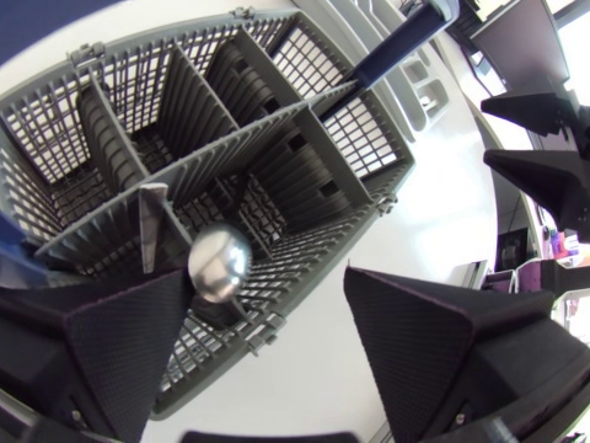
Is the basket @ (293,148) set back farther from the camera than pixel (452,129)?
No.

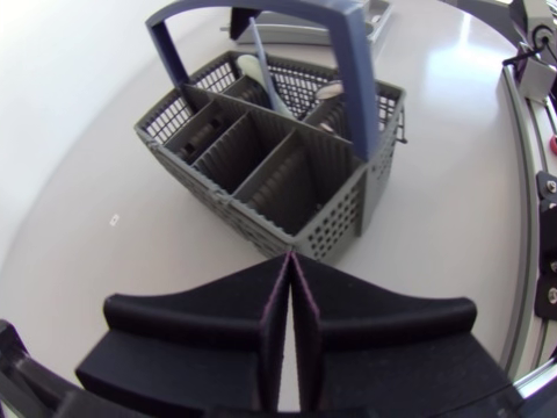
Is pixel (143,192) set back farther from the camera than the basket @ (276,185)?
Yes.

